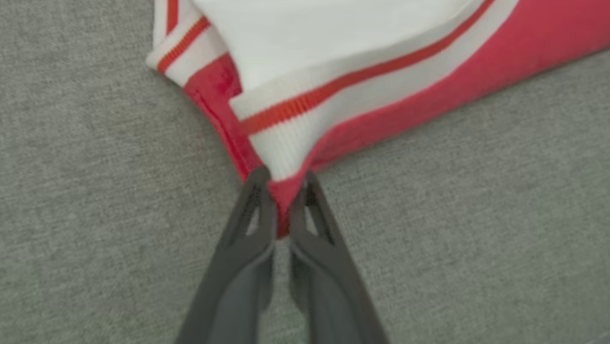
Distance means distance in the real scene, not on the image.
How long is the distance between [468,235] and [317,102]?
0.258ft

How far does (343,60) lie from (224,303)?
0.07m

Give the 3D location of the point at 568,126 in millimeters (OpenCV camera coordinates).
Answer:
(99, -17, 171)

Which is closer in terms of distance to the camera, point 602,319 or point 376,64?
point 376,64

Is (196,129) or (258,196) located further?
(196,129)

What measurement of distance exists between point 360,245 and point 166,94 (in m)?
0.08

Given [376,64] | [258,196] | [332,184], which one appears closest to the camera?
[258,196]

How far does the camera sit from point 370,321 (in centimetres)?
6.8

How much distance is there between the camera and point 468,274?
0.15 meters

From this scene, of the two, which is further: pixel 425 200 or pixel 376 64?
pixel 425 200

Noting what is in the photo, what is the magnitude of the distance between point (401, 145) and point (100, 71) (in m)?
0.10

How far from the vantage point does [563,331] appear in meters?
0.16

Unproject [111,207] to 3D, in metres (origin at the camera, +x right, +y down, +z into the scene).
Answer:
(-0.055, 0.010, 0.120)

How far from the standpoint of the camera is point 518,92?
16.7 cm

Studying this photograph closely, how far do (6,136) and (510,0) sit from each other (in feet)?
0.56

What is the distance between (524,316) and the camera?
15.3 cm

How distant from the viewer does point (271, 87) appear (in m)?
0.10

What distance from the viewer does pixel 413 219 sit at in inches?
5.73

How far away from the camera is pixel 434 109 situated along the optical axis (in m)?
0.14

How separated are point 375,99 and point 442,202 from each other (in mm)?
49

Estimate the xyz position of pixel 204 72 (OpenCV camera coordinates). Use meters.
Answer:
(-0.030, -0.030, 0.127)

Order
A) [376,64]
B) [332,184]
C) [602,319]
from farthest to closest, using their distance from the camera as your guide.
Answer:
[602,319]
[332,184]
[376,64]

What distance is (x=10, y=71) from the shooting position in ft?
0.39
